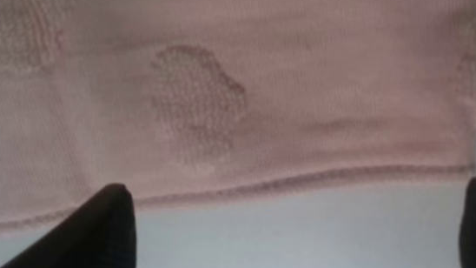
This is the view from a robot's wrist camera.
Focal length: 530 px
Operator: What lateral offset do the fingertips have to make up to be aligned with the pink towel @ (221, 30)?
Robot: Left by 2.0 cm.
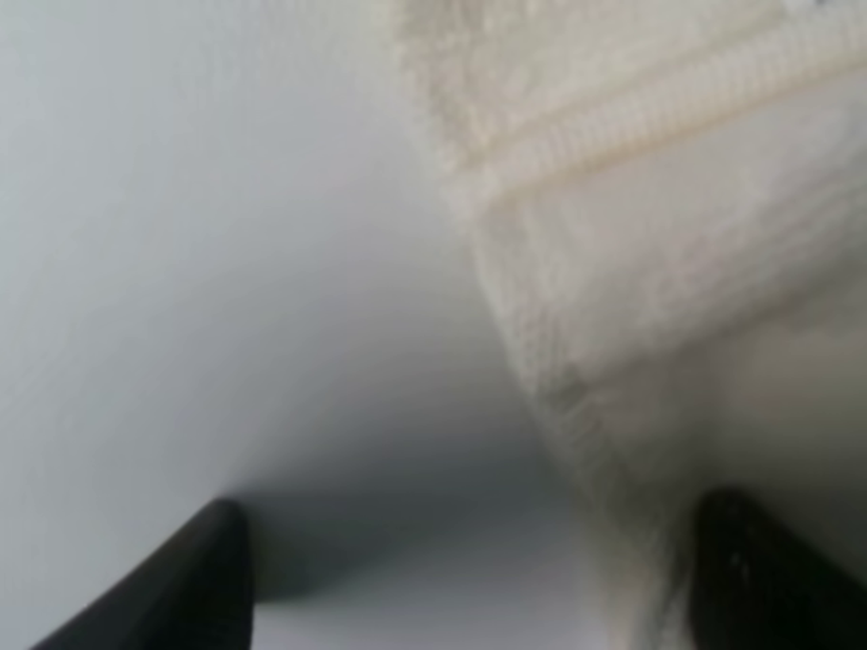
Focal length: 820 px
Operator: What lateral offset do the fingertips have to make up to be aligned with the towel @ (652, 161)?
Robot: Right by 2.2 cm.
